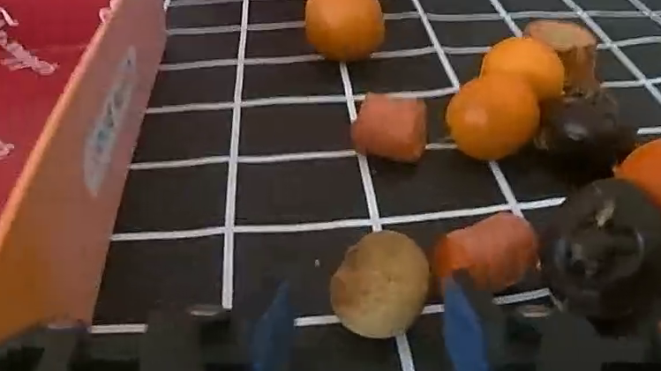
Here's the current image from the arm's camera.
Putting the tangerine seen at (341,8) and the big mandarin seen at (493,115) in a lunchbox without changing their sideways order in the image, on which side does the tangerine seen at (341,8) end up: left or right?
Answer:
Left.
If a scanner bar swept this photo starting at its right side, which would it pass over sooner, the big mandarin seen at (493,115) or the tangerine seen at (341,8)?
Answer:
The big mandarin.
